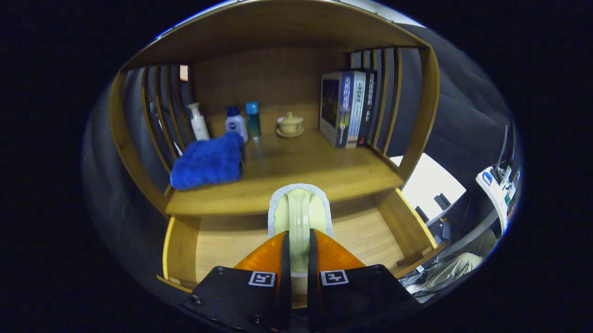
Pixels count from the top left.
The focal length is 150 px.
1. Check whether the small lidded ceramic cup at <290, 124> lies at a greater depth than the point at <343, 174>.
yes
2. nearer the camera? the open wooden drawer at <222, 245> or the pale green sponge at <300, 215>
the pale green sponge
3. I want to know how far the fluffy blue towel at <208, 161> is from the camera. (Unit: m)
0.267 m
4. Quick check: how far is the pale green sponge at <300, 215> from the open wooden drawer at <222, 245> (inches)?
10.6 in
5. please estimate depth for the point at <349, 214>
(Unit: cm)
34.5 cm
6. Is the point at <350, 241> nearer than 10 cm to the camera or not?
no
